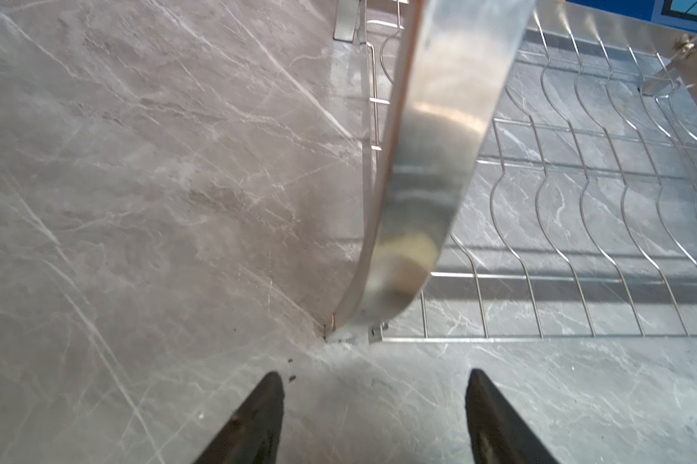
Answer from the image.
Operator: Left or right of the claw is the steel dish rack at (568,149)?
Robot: Right.
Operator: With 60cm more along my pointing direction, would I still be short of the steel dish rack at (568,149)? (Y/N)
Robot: N.
